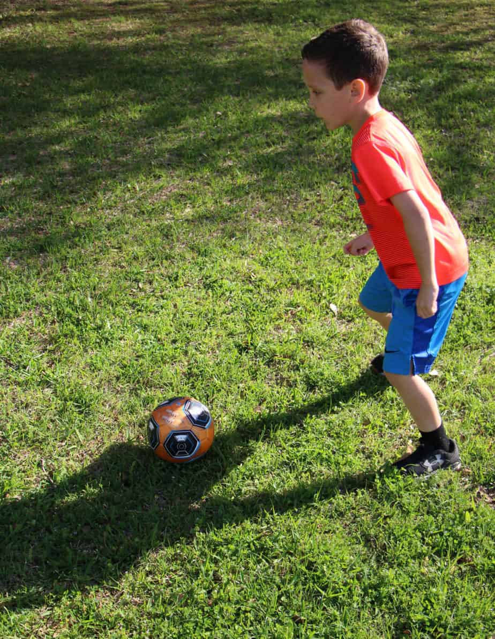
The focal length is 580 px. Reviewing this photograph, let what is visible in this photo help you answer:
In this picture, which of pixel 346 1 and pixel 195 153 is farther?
pixel 346 1

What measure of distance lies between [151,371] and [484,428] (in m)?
2.05

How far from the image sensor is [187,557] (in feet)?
8.96

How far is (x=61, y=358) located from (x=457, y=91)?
19.8 ft

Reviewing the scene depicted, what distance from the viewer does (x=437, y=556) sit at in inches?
107

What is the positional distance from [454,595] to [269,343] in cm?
189

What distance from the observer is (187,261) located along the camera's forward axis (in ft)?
15.3

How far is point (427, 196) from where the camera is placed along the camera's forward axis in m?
2.56

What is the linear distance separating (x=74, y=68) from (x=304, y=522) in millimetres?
7355

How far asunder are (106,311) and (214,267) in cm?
92

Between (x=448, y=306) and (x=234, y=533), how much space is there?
1.51m

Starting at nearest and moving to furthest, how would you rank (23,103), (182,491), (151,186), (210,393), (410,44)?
(182,491) < (210,393) < (151,186) < (23,103) < (410,44)

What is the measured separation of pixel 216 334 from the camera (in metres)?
4.00

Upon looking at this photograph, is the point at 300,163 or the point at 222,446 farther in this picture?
the point at 300,163

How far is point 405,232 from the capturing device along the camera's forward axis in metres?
2.45

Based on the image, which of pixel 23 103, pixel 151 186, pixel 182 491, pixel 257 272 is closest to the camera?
pixel 182 491

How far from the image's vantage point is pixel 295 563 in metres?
2.69

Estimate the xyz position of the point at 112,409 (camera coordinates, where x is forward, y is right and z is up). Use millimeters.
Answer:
(3484, -817, -543)

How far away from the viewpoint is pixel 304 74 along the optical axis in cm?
267

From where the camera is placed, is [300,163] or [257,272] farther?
[300,163]

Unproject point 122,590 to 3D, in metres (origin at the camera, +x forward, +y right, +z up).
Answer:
(2.62, -0.57, -1.23)

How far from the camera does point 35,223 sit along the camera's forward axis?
5.08 metres

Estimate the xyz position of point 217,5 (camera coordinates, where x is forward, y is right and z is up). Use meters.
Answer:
(10.54, -0.55, 5.73)
